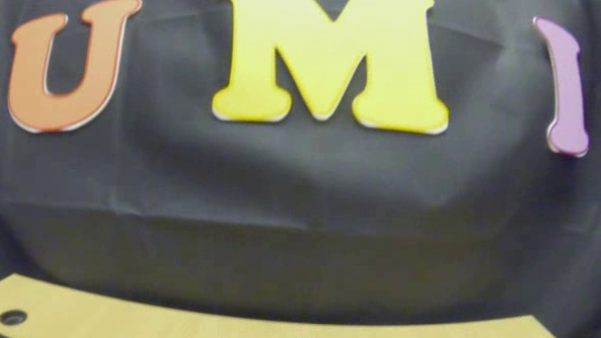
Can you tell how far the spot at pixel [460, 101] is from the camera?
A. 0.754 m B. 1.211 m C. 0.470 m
C
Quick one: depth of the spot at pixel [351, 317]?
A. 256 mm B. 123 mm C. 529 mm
C
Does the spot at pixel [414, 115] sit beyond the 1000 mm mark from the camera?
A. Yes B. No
B
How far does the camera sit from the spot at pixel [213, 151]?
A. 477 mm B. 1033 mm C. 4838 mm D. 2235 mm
A
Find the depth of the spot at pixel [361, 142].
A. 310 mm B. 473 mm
B
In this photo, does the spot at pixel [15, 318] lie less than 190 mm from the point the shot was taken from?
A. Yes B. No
B
